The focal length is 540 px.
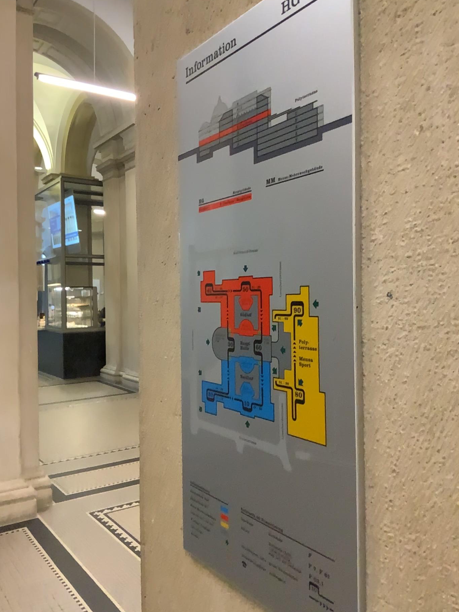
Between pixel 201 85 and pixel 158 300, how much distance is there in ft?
1.37

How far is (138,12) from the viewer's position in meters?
1.15

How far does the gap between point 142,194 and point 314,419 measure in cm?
64

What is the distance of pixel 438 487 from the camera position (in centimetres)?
58

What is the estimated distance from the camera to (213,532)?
3.04 feet

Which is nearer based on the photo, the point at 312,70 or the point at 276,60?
the point at 312,70

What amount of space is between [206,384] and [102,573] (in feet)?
9.13

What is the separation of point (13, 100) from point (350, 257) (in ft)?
13.4

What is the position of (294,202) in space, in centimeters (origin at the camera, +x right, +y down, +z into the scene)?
(9, -14, 74)

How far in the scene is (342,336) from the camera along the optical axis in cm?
68

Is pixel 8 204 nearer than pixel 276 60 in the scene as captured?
No

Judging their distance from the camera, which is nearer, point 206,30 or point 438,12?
point 438,12

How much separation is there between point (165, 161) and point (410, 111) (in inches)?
22.4

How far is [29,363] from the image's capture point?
13.6ft

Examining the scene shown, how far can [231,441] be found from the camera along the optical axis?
874mm

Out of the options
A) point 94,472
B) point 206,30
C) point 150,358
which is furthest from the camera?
point 94,472

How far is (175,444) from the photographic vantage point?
3.44 feet

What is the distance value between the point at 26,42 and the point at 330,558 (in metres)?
4.54

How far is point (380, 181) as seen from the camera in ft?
2.08

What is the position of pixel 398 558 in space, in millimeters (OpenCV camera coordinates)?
(195, 292, 630)

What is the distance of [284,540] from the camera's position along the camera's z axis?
775mm

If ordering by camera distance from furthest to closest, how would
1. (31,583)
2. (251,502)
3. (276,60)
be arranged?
(31,583), (251,502), (276,60)

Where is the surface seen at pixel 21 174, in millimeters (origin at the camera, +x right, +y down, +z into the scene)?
(-1582, -1003, 4072)
